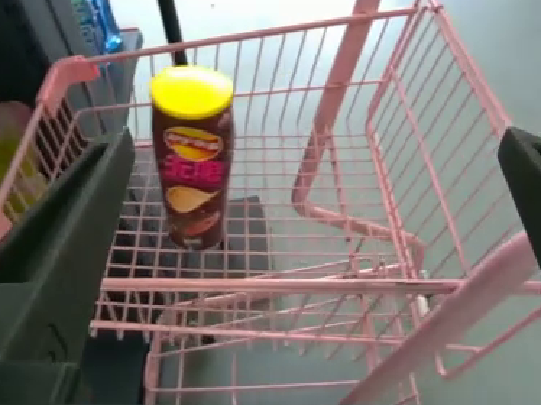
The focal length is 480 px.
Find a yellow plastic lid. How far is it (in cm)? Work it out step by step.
Position in the image: (190, 88)
Edges: (151, 92), (232, 92)
Size in the image = 232 - 151 = 81 px
Real size ≈ 5.9 cm
Depth = focal length × real size / size in the image = 480 × 5.9 / 81 = 35.0 cm
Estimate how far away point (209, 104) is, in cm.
34.6
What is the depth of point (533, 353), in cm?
88.3
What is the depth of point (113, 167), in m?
0.110
